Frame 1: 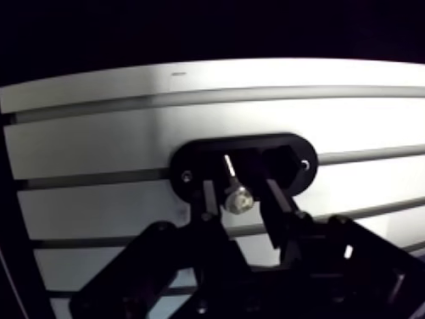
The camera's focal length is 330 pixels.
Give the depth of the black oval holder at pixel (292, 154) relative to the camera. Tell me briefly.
Depth: 0.220 m.

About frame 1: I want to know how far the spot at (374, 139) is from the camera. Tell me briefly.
Somewhere near 0.235 m.

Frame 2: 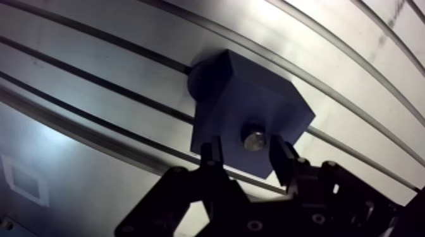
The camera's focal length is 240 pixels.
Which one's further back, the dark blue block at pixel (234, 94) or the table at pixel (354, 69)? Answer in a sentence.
The table is farther.

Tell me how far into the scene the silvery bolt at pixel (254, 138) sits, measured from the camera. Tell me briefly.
0.174 m, roughly.

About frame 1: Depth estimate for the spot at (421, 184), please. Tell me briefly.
About 0.253 m.

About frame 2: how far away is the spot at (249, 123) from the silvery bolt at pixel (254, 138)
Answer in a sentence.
They're about 0.012 m apart.

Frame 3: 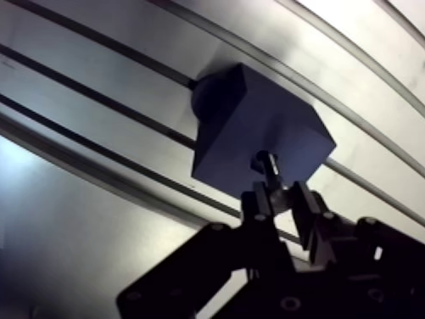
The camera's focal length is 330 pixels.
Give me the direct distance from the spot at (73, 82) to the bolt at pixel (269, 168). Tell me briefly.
Around 0.192 m.

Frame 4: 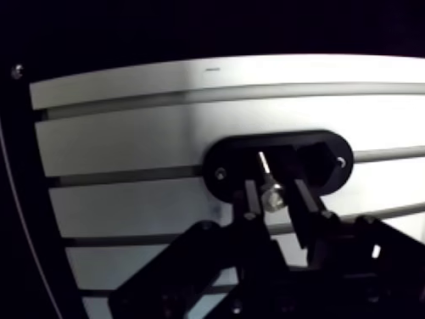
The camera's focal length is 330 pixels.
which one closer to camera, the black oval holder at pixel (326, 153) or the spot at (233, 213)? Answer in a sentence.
The spot at (233, 213) is the nearer one.

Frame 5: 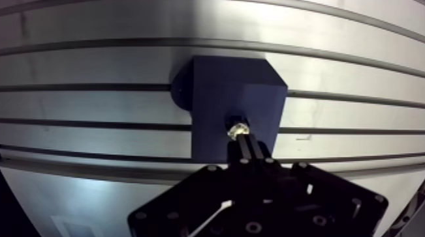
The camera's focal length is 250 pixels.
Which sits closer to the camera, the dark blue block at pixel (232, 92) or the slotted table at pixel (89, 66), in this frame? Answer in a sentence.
The dark blue block is nearer the lens.

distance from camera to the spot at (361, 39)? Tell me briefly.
Around 0.240 m.

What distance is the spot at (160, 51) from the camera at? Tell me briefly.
0.239 m.

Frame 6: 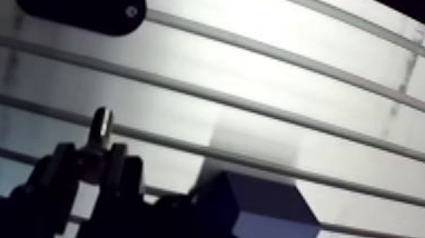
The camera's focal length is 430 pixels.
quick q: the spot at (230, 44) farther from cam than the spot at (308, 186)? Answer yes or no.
No

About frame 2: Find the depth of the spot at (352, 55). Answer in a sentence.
That's 0.220 m.

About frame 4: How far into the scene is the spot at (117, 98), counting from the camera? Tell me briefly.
0.211 m, roughly.

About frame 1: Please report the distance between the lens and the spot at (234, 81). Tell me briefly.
0.212 m.

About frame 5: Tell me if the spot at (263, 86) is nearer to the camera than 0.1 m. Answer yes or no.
No

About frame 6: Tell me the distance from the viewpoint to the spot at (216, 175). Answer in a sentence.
Its depth is about 0.380 m.

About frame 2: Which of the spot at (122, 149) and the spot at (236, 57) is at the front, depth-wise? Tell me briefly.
Looks like the spot at (236, 57).

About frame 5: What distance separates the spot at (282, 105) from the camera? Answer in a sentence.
Its depth is about 0.198 m.

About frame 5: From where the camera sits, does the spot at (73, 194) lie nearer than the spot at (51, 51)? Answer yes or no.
No

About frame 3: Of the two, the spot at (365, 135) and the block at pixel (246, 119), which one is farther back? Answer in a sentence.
That would be the spot at (365, 135).

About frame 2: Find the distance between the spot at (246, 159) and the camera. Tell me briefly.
0.193 m from the camera.

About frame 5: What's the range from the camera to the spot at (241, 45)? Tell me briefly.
Close to 0.244 m.

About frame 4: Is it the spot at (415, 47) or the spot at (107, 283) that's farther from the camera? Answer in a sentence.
The more distant is the spot at (107, 283).

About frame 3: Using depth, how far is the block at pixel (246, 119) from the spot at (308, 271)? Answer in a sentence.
The distance is about 0.120 m.

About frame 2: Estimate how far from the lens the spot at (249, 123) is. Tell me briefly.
Looks like 0.177 m.

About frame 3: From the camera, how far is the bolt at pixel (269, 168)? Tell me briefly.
About 0.193 m.

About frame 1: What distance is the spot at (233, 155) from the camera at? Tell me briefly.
Roughly 0.216 m.

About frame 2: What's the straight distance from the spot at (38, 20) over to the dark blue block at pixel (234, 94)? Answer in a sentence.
I get 0.224 m.

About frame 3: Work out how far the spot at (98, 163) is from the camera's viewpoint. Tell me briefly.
0.312 m or so.

